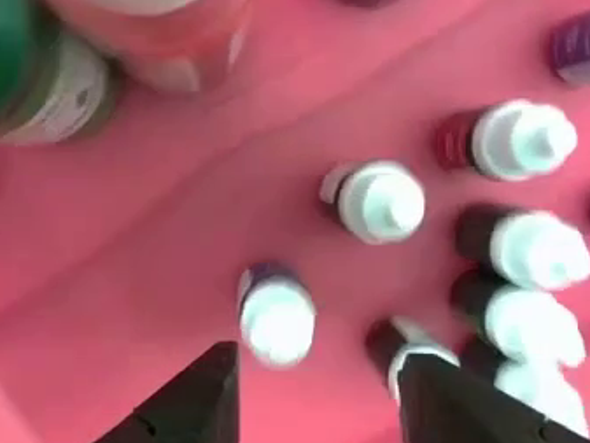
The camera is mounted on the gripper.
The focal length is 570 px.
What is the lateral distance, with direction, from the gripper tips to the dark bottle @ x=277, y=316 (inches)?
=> 0.4 left
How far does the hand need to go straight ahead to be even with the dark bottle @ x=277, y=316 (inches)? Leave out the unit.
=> 0.8
